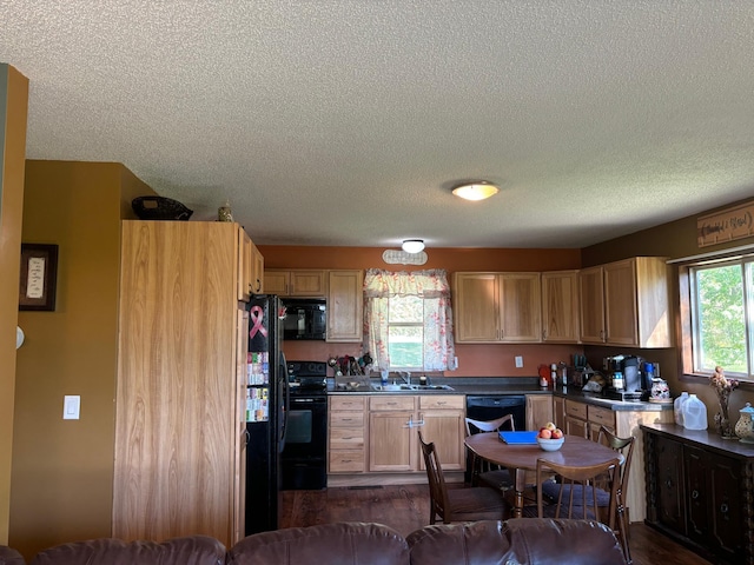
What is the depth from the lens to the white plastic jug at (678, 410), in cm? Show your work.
Opposite edges: (684, 391), (678, 424)
Physical size parallel to the image plane: about 26.5 cm
Apparent size = sqrt((684 - 678)^2 + (424 - 391)^2) = 34 px
Focal length: about 520 px
Distance = focal length * physical size / apparent size = 520 * 26.5 / 34 = 405.3 cm
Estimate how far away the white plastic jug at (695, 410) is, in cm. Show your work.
Opposite edges: (693, 394), (693, 430)
Physical size parallel to the image plane: about 27.2 cm
Apparent size = 430 - 394 = 36 px
Distance = focal length * physical size / apparent size = 520 * 27.2 / 36 = 392.9 cm
